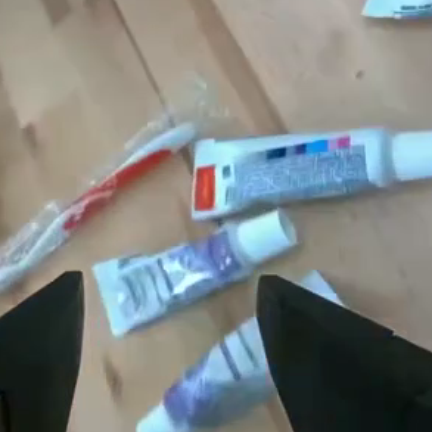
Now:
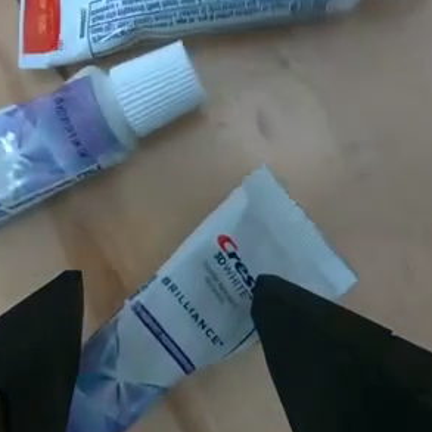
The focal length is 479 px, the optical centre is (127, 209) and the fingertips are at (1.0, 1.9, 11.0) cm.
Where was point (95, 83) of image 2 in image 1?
[229, 234]
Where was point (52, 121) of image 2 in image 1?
[205, 254]
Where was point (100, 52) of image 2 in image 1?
[237, 211]
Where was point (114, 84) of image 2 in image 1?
[239, 235]
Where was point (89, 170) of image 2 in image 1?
[226, 281]
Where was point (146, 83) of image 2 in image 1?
[257, 234]
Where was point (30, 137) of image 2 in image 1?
[194, 262]
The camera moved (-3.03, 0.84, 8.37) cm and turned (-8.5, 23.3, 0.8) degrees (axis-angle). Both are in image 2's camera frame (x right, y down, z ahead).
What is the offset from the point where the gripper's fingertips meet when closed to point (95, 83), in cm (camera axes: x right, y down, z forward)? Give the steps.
In image 1: (229, 234)
Lens distortion: small
Corrected for the turn = (229, 234) rotated by (8.5, -23.3, -0.8) degrees = (31, 162)
Disparity in y = 162 - 83 = 79 px
Pixels from centre = 162 - 209 = -47 px
Depth = (focal length * move down - pixels from centre * move ahead) / disparity = (479 * 0.84 - (-47) * 8.37) / 79 = (402.36 - (-393.39)) / 79 = 795.75 / 79 = 10.1 cm
Right of the camera = (x - centre x) * depth / focal length = (95 - 127) * 10.1 / 479 = -0.7 cm
Down from the camera = (y - centre y) * depth / focal length = (83 - 209) * 10.1 / 479 = -2.7 cm
Offset = (right, down, depth) - fingertips = (-0.7, -2.7, 10.1) - (1.0, 1.9, 11.0) = (-1.7, -4.6, -0.9) cm
Is that point where the fingertips would close? no
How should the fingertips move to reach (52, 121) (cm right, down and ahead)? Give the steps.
In image 1: (205, 254)
Lens distortion: small
Corrected for the turn = (205, 254) rotated by (8.5, -23.3, -0.8) degrees = (7, 182)
Disparity in y = 182 - 121 = 61 px
Pixels from centre = 182 - 209 = -27 px
Depth = (focal length * move down - pixels from centre * move ahead) / disparity = (479 * 0.84 - (-27) * 8.37) / 61 = (402.36 - (-225.99)) / 61 = 628.35 / 61 = 10.3 cm
Right of the camera = (x - centre x) * depth / focal length = (52 - 127) * 10.3 / 479 = -1.6 cm
Down from the camera = (y - centre y) * depth / focal length = (121 - 209) * 10.3 / 479 = -1.9 cm
Offset = (right, down, depth) - fingertips = (-1.6, -1.9, 10.3) - (1.0, 1.9, 11.0) = (-2.6, -3.8, -0.7) cm
Is that point where the fingertips would close? no
